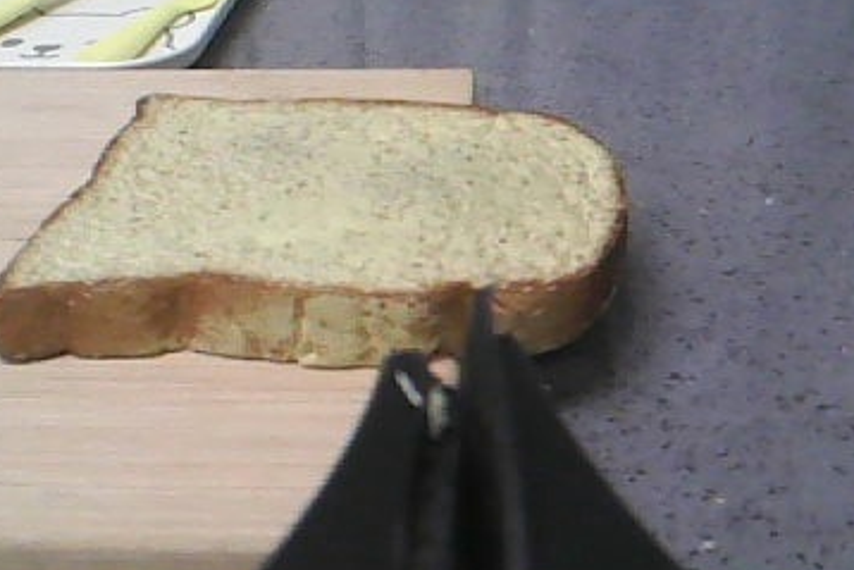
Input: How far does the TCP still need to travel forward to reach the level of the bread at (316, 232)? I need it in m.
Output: about 0.155 meters
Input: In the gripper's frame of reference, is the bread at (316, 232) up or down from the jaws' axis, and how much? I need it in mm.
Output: 54 millimeters down
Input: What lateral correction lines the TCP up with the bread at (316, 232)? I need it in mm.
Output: 32 millimeters left
